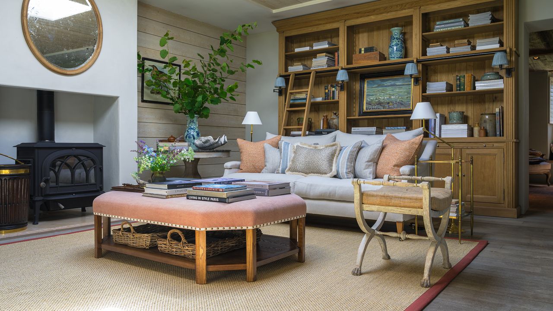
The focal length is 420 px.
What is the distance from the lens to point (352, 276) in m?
2.36

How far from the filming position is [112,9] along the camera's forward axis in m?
4.49

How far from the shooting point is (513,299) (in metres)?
2.02

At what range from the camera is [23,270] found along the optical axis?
244cm

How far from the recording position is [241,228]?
7.13 feet

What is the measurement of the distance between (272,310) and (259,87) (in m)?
5.21

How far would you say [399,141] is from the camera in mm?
3775

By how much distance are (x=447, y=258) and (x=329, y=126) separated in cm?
360

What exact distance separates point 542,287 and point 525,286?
8 cm

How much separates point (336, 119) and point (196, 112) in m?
1.95

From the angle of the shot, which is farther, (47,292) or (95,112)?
(95,112)

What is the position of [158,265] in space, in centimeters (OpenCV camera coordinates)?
(-72, 67, 259)

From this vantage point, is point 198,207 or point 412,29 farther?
point 412,29

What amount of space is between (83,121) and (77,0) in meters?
1.34

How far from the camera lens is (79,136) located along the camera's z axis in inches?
188

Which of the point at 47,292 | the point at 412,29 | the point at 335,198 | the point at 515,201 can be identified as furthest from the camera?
the point at 412,29

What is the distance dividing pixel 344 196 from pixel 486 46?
2588mm

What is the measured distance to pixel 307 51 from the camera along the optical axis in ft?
19.5

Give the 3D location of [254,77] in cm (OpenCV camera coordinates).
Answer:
(-36, -126, 681)

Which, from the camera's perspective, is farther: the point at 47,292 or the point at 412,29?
the point at 412,29

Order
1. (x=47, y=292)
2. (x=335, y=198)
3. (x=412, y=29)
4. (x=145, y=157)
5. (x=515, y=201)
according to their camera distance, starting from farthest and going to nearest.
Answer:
(x=412, y=29), (x=515, y=201), (x=335, y=198), (x=145, y=157), (x=47, y=292)

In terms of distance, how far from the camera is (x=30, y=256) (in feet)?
9.11

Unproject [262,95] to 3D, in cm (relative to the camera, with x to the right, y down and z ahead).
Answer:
(-22, -95, 669)
